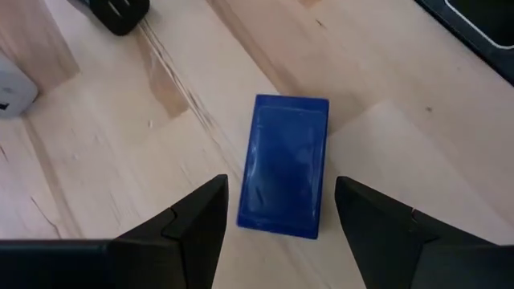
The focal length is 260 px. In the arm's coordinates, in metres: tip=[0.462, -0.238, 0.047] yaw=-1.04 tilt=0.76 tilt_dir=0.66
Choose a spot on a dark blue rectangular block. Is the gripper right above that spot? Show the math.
Dark blue rectangular block: pixel (284, 165)
Spot straight below the gripper: (283, 192)
Gap right in the picture ≈ 0.002 m
Gap up in the picture ≈ 0.011 m
Picture right, in the arm's axes = (cos(yaw), sin(yaw)) = (cos(-1.04), sin(-1.04)) = (0.506, -0.862)
Picture up, in the arm's axes = (-sin(yaw), cos(yaw)) = (0.862, 0.506)
Move = gap right * picture right + gap up * picture up = 0.002 * (0.506, -0.862) + 0.011 * (0.862, 0.506) = (0.010, 0.004) m
New position = tip + move = (0.462, -0.238) + (0.010, 0.004) = (0.472, -0.234) m
Length of the move = sqrt(0.010^2 + 0.004^2) = 0.011 m
Lined up (within 0.02 m)? 0.011 < 0.02, so yes
